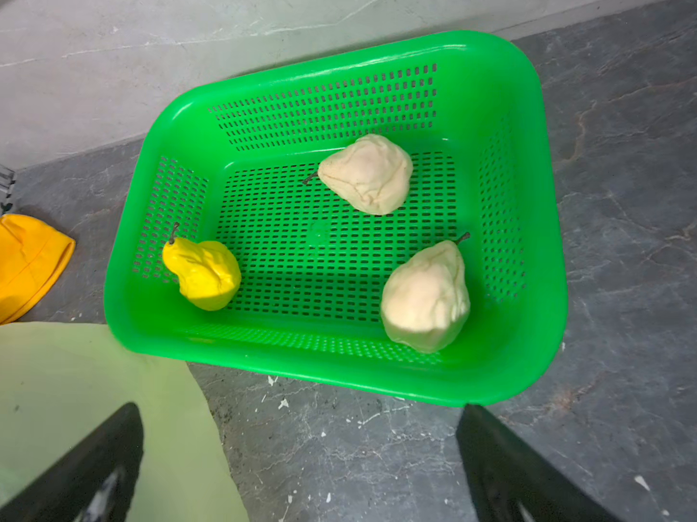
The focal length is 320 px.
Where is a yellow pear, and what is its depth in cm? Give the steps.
Position in the image: (204, 274)
Opposite edges: (167, 243), (235, 294)
Apparent span = √((235 − 167)² + (294 − 243)²) = 85 px
Physical span ≈ 8.4 cm
Depth = focal length × physical span / apparent span = 320 × 8.4 / 85 = 31.6 cm
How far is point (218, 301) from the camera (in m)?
0.34
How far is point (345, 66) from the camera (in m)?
0.30
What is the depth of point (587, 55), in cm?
32.1
